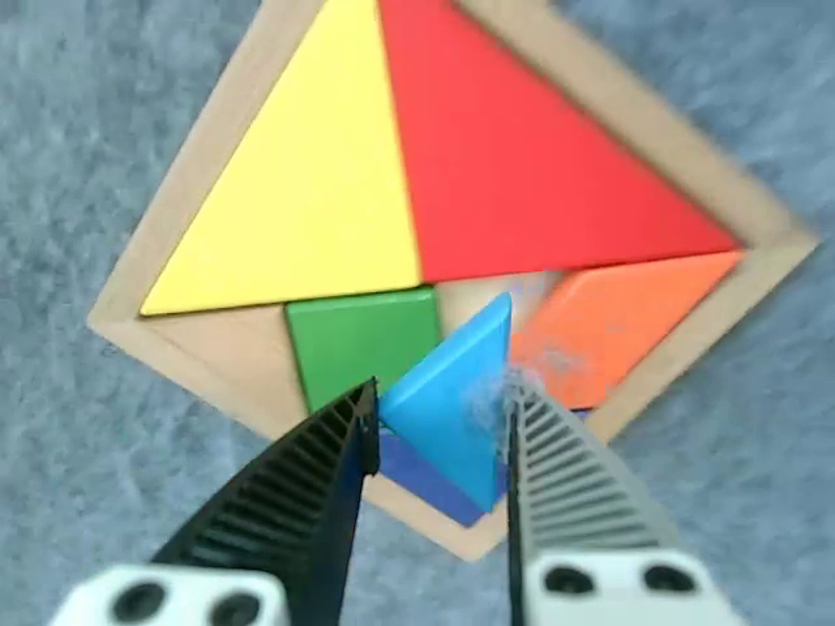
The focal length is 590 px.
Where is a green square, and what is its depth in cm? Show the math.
Location: (352, 339)
Opposite edges: (296, 357), (438, 329)
Span in pixels = sqrt((438 - 296)^2 + (357 - 329)^2) = 145 px
Physical span: about 3.5 cm
Depth = focal length * physical span / span in pixels = 590 * 3.5 / 145 = 14.2 cm
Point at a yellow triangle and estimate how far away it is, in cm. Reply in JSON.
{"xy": [305, 215], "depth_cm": 12.7}
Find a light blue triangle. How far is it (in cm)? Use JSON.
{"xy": [427, 407], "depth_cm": 12.3}
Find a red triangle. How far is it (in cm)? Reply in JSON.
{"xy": [523, 188], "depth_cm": 12.3}
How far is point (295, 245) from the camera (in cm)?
13.0
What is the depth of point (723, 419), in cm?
15.2
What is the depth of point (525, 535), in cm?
8.3
